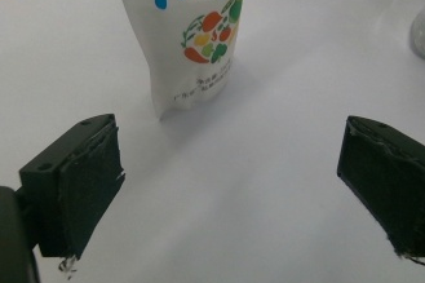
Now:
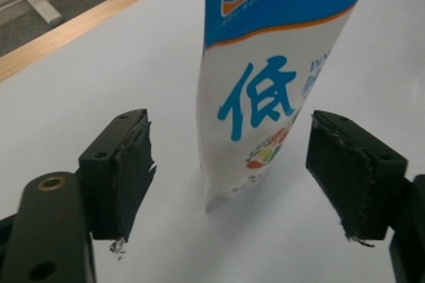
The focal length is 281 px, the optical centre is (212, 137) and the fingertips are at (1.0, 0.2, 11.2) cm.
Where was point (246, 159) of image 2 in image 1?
[180, 42]
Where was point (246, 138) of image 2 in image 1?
[173, 8]
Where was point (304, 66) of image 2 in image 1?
out of view
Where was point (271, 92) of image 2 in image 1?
out of view
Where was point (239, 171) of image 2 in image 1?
[177, 59]
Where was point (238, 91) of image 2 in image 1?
out of view
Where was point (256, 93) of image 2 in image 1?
out of view
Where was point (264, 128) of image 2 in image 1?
[191, 1]
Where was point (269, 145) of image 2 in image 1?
[204, 31]
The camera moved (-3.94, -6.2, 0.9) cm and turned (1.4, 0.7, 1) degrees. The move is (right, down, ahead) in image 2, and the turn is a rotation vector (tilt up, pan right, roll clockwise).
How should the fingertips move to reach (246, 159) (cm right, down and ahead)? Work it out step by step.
Same point in image 1: (180, 42)
Lens distortion: small
Corrected for the turn = (180, 42) rotated by (-1.4, -0.7, -1) degrees = (175, 50)
Disparity in y = 50 - 159 = -109 px
Pixels from centre = 50 - 137 = -87 px
Depth = (focal length · move down - pixels from centre · move ahead) / disparity = (281 · (-6.2) - (-87) · 0.9) / (-109) = (-1742.2 - (-78.3)) / (-109) = -1663.9 / (-109) = 15.3 cm
Right of the camera = (x - centre x) · depth / focal length = (246 - 212) · 15.3 / 281 = 1.9 cm
Down from the camera = (y - centre y) · depth / focal length = (159 - 137) · 15.3 / 281 = 1.2 cm
From the fingertips = (right, down, depth) - fingertips = (1.9, 1.2, 15.3) - (1.0, 0.2, 11.2) = (0.9, 1.0, 4.1) cm
Is that point where the fingertips would close? no
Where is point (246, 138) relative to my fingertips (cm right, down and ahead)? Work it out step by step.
Same point in image 1: (173, 8)
Lens distortion: small
Corrected for the turn = (173, 8) rotated by (-1.4, -0.7, -1) degrees = (168, 17)
Disparity in y = 17 - 138 = -121 px
Pixels from centre = 17 - 137 = -120 px
Depth = (focal length · move down - pixels from centre · move ahead) / disparity = (281 · (-6.2) - (-120) · 0.9) / (-121) = (-1742.2 - (-108)) / (-121) = -1634.2 / (-121) = 13.5 cm
Right of the camera = (x - centre x) · depth / focal length = (246 - 212) · 13.5 / 281 = 1.6 cm
Down from the camera = (y - centre y) · depth / focal length = (138 - 137) · 13.5 / 281 = 0.0 cm
From the fingertips = (right, down, depth) - fingertips = (1.6, 0.0, 13.5) - (1.0, 0.2, 11.2) = (0.6, -0.2, 2.3) cm
Is that point where the fingertips would close? no
